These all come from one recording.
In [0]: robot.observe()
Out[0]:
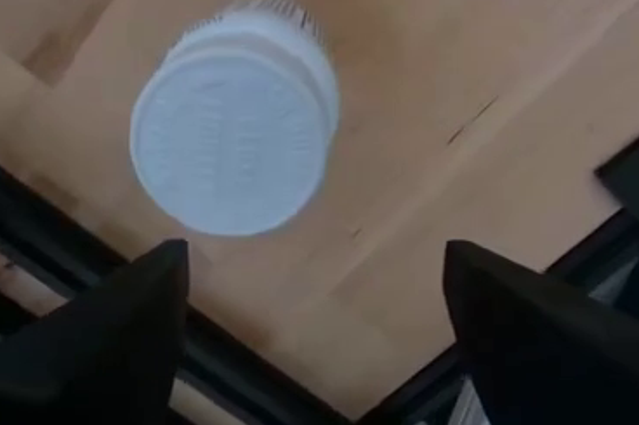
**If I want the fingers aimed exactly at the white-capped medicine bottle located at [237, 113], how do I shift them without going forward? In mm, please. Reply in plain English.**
18 mm to the left and 24 mm up.

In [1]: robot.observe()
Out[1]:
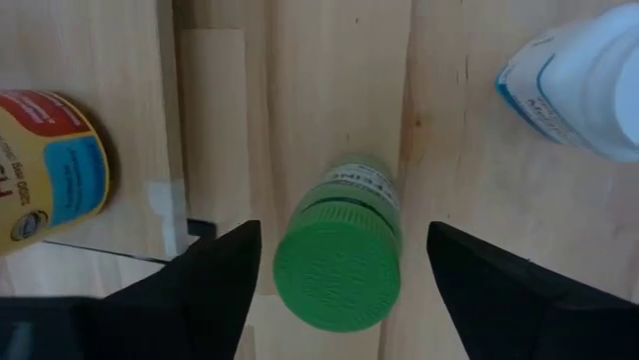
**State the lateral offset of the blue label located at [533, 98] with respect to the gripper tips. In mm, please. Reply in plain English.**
Something like 75 mm to the right.

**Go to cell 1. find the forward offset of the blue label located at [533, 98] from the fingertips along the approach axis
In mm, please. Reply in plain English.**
About 37 mm along the axis.

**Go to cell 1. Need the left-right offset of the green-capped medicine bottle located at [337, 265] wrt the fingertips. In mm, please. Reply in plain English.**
Looks like 5 mm to the left.

